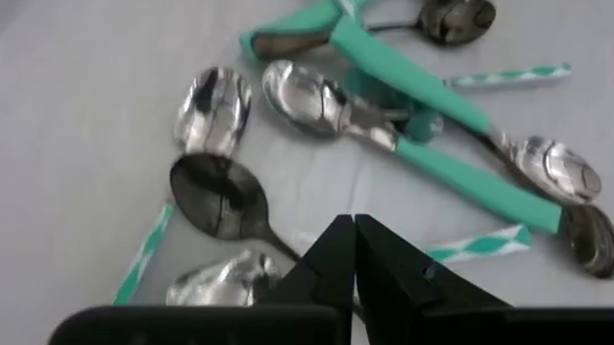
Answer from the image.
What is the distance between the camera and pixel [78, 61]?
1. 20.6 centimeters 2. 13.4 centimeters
1. 20.6 centimeters
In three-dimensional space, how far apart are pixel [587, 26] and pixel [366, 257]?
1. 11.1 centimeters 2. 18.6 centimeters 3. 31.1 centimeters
3. 31.1 centimeters
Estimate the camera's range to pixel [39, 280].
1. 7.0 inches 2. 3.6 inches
1. 7.0 inches
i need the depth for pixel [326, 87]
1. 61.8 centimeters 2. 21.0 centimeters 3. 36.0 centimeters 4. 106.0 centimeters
2. 21.0 centimeters
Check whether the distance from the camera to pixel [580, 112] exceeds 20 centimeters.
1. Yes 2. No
1. Yes
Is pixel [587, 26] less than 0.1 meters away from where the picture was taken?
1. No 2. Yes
1. No
